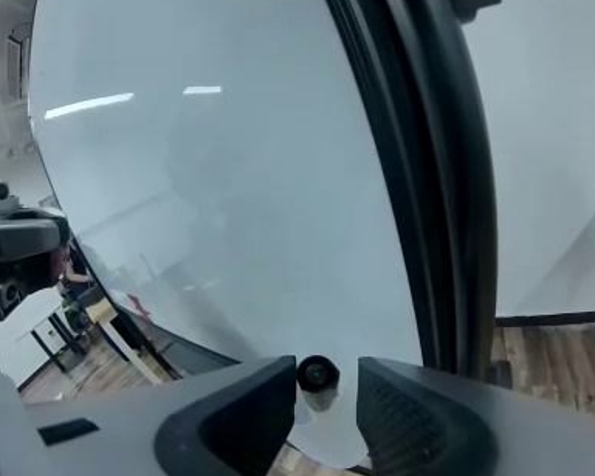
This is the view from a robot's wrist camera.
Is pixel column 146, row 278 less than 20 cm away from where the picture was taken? no
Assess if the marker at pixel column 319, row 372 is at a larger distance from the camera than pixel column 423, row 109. yes
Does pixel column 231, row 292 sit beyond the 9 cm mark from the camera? yes
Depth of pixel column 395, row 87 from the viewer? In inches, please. 2.9 in
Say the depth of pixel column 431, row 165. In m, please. 0.077 m
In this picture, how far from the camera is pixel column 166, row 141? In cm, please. 16.8 cm
